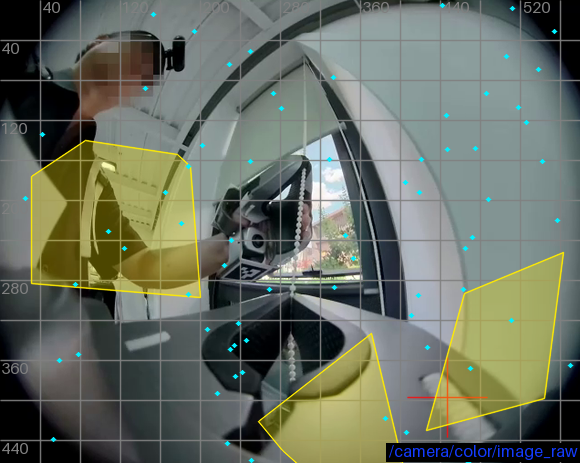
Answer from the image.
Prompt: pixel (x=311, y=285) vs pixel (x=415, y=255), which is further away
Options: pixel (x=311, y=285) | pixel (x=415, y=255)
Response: pixel (x=311, y=285)

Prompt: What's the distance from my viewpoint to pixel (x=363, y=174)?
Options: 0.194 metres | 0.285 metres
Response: 0.285 metres

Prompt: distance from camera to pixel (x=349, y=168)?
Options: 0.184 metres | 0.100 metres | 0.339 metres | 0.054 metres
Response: 0.339 metres

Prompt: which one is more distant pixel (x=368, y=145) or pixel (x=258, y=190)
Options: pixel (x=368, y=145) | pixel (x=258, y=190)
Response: pixel (x=368, y=145)

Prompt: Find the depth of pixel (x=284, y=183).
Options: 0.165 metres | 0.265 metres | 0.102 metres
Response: 0.165 metres

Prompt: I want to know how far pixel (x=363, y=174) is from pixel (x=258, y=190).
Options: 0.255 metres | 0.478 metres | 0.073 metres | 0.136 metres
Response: 0.255 metres

